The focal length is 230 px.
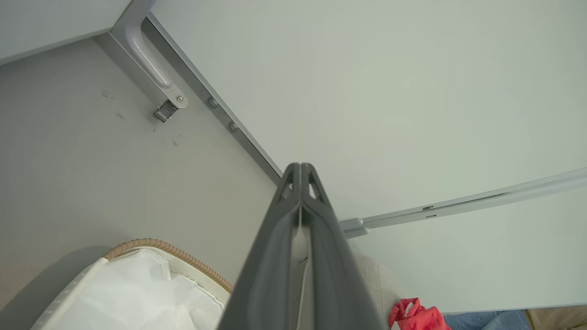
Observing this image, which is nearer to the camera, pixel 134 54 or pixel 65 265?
pixel 65 265

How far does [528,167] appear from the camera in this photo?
2.023 feet

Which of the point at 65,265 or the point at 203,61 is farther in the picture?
the point at 203,61

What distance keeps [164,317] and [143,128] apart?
0.40 meters

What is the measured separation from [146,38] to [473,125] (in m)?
0.90

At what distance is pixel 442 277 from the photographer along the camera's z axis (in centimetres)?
107.5

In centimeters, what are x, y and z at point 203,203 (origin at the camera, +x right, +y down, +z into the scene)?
(-24.3, 12.3, 59.2)

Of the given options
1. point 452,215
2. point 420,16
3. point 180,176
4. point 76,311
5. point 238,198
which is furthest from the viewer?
point 452,215

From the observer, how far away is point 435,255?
0.97 m

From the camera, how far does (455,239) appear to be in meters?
0.88

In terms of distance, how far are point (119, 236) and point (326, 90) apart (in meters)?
0.55

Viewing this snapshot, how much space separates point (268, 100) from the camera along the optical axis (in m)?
0.64

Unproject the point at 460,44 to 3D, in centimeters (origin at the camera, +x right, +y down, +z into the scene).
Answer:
(34.4, -23.5, 45.7)

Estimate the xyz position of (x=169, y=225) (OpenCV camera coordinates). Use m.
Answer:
(-0.284, 0.156, 0.499)

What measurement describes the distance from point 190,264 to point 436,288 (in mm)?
1307

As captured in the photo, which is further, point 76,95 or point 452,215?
point 452,215

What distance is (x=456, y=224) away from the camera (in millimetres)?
823

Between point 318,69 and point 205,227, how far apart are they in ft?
1.61

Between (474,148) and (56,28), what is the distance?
92.9 cm

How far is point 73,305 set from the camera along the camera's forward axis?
28.7 centimetres

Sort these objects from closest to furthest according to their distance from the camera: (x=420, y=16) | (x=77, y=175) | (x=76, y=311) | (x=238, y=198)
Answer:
(x=76, y=311), (x=77, y=175), (x=420, y=16), (x=238, y=198)

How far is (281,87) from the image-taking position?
0.60 meters

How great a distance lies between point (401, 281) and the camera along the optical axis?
116.5 centimetres
